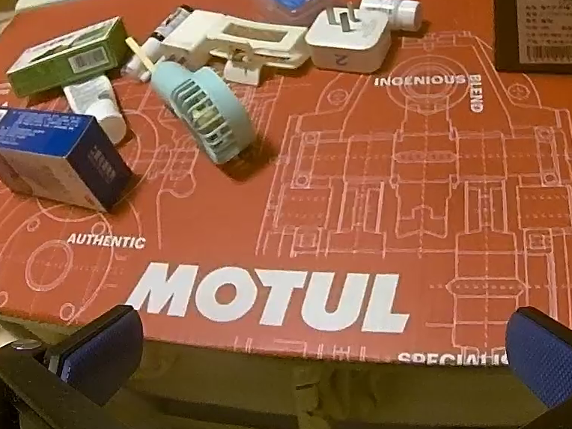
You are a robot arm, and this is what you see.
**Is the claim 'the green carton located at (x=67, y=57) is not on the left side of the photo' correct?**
no

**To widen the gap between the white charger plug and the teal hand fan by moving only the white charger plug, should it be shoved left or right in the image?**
right

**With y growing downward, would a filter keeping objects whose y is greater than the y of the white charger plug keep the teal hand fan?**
yes

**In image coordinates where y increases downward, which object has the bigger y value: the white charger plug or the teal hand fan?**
the teal hand fan

